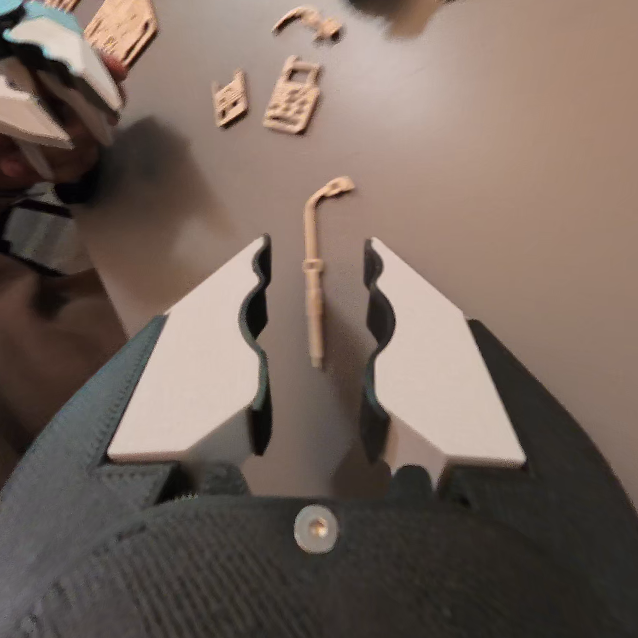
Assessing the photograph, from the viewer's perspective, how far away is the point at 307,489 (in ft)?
0.557

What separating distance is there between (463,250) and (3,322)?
324 millimetres

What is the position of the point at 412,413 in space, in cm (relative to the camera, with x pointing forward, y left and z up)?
(7.2, -1.8, -1.7)

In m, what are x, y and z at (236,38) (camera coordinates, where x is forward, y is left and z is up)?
(0.206, 0.050, 0.171)

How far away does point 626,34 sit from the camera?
0.109m

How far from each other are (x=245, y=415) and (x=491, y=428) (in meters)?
0.045

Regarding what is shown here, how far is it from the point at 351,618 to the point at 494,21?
0.597 feet

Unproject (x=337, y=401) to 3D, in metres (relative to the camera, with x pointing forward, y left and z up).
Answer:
(0.163, -0.008, -0.034)

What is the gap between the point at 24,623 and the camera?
0.154 feet

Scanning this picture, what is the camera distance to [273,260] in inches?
7.28

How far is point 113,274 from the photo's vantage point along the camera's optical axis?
10.34 inches

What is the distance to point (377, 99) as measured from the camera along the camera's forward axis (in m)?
0.156

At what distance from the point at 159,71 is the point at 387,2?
0.177 meters

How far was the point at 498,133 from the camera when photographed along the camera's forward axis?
5.09 inches

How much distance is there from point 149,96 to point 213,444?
0.280 metres

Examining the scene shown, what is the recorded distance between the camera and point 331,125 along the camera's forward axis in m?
0.168

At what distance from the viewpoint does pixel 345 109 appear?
0.539 feet
